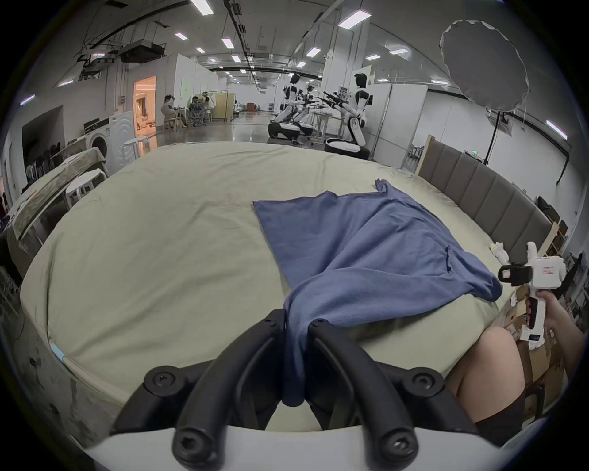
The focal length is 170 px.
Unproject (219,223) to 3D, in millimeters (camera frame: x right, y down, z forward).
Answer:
(-143, -25, 311)

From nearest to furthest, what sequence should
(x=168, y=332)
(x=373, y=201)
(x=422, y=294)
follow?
(x=168, y=332)
(x=422, y=294)
(x=373, y=201)

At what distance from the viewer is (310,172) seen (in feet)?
1.981

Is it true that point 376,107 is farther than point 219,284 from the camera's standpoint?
Yes

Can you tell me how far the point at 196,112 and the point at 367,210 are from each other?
6.841m

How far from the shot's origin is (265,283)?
22.9 centimetres

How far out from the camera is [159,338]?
5.42 inches

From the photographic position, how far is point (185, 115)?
14.336 feet

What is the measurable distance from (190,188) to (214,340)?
0.399 m

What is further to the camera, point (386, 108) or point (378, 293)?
point (386, 108)

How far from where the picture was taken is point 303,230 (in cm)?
32.4

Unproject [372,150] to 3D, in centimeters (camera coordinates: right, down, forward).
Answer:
(167.4, -184.0, 321.6)

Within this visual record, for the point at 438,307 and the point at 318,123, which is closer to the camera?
the point at 438,307

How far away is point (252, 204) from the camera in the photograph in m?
0.379

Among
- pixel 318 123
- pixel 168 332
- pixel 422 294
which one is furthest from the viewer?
pixel 318 123

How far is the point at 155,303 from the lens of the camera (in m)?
0.169

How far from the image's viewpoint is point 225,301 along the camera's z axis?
198 millimetres

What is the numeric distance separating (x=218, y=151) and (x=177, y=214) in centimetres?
53.5

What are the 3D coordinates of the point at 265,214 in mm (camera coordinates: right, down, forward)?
(-59, -44, 349)

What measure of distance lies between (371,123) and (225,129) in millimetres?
4003

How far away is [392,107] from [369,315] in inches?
151.12

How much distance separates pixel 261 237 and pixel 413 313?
264 mm

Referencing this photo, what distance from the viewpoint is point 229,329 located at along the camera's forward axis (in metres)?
0.172
